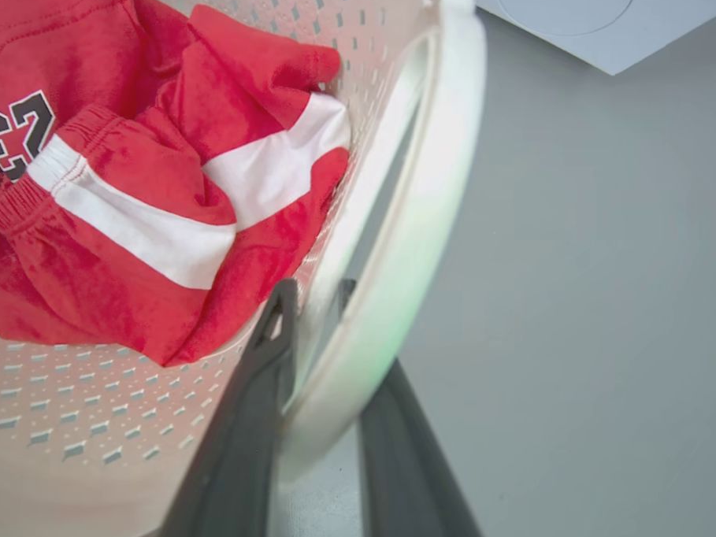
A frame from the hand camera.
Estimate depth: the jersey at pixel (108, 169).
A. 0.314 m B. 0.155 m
B
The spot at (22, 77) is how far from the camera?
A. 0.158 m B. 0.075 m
A
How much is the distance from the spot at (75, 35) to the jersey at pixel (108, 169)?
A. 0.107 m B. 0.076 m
B
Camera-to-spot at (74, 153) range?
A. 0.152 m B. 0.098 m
A
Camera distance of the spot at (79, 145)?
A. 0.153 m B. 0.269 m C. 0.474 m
A
